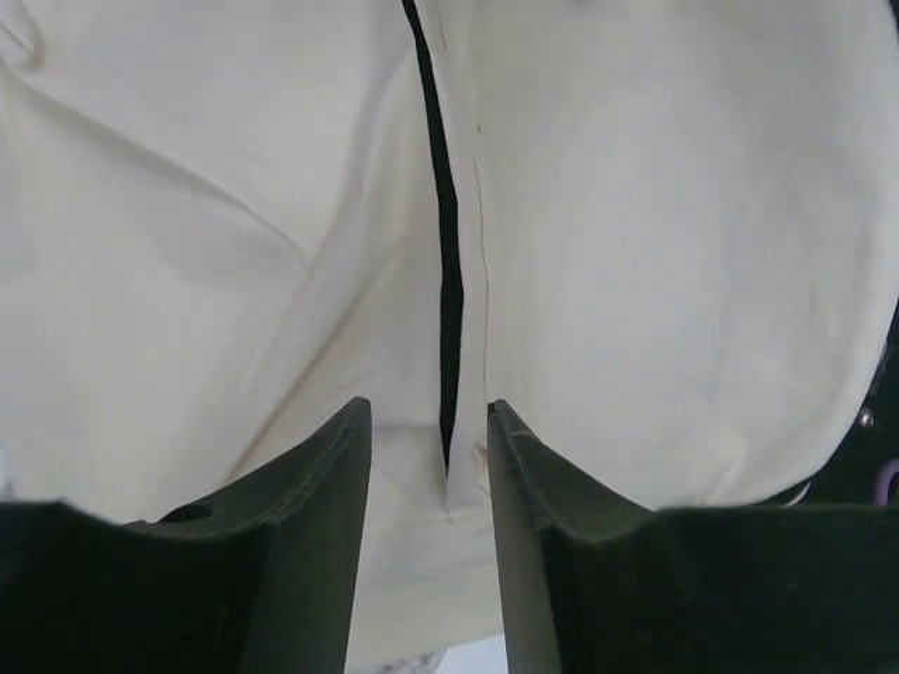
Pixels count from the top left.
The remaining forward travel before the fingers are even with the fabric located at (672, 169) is 12.9 cm.
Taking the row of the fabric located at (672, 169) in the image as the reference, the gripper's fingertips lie below it.
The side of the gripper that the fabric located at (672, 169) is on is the right.
